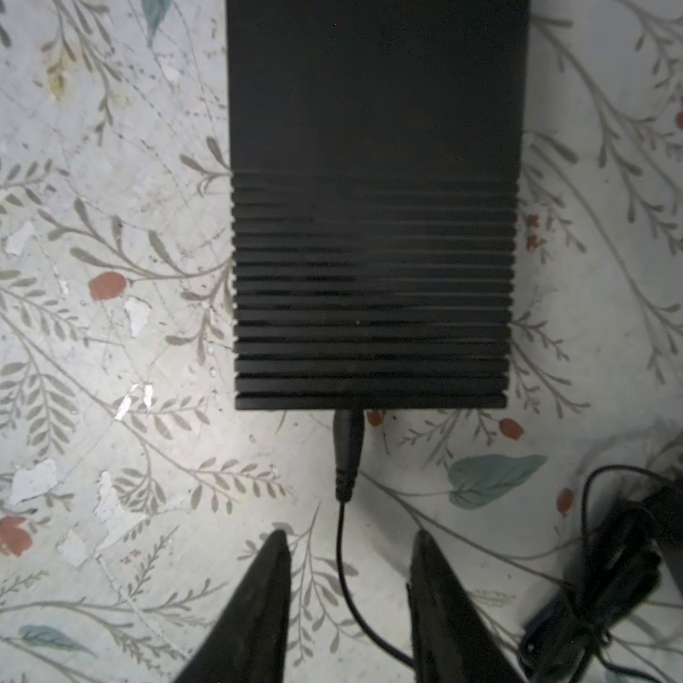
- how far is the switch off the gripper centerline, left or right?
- That's 7 mm right.
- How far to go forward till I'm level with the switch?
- Something like 30 mm.
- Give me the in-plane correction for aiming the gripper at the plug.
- Adjust 1 mm right and 12 mm up.
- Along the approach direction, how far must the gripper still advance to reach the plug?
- 20 mm or so.
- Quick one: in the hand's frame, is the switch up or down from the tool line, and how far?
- Just 78 mm up.
